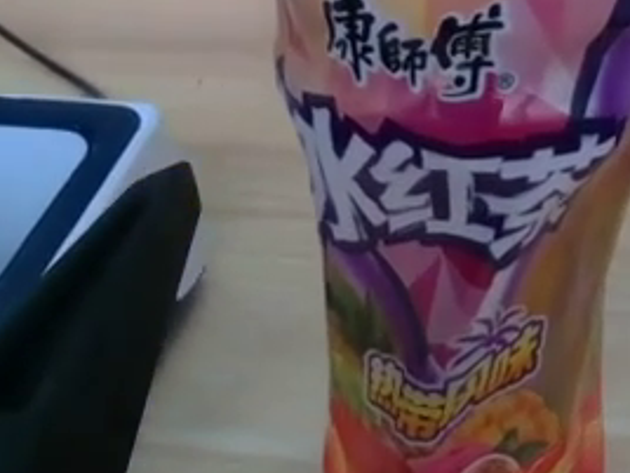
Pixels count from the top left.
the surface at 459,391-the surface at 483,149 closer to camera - the surface at 483,149
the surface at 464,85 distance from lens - 85 mm
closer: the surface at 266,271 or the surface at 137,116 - the surface at 137,116
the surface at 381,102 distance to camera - 90 mm
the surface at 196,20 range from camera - 458 mm
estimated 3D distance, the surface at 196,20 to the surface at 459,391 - 376 mm
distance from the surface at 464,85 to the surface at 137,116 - 165 mm
